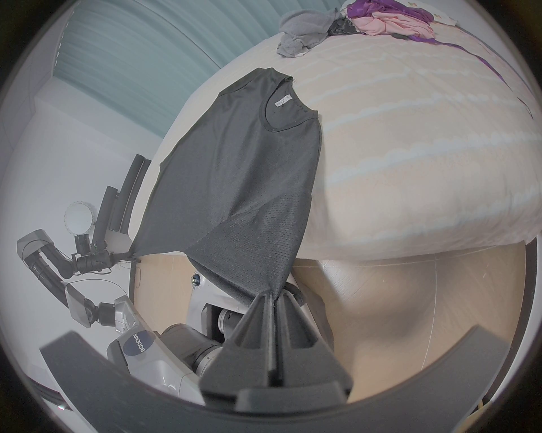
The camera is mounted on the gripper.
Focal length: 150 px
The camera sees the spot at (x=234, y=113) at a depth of 29 cm.
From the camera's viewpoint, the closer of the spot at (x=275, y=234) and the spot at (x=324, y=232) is the spot at (x=275, y=234).
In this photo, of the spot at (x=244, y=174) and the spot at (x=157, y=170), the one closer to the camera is the spot at (x=244, y=174).
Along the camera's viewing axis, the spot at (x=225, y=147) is 26 cm out.
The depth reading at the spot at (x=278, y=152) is 18 cm.
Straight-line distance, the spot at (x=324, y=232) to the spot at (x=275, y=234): 6 cm.
